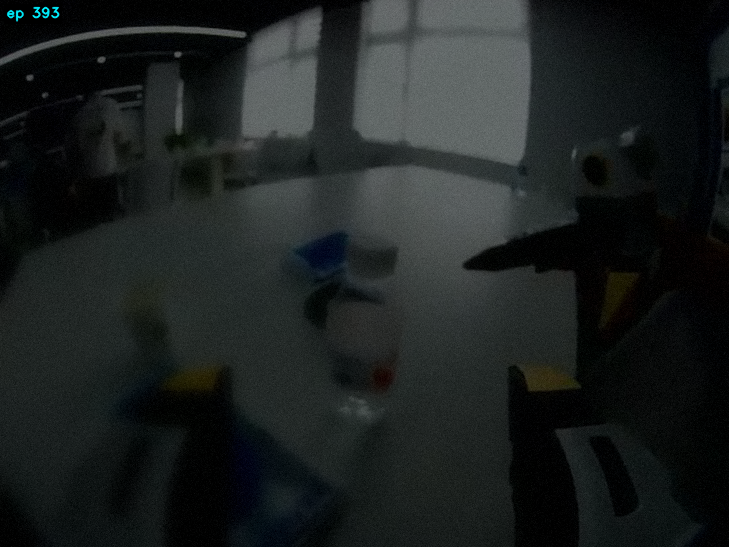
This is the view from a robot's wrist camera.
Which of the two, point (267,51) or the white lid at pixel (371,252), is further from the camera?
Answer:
Point (267,51)
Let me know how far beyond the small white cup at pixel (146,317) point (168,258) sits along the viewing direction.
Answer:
0.252 m
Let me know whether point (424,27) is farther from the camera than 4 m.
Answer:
No
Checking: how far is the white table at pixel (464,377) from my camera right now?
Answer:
0.293 m
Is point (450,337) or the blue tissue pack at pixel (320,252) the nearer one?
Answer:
Point (450,337)
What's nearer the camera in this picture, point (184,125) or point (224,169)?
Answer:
Point (224,169)
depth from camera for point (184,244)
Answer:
0.549 m
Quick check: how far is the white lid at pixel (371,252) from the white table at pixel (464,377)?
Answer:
0.211 m
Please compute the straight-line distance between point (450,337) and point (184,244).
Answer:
0.574 m
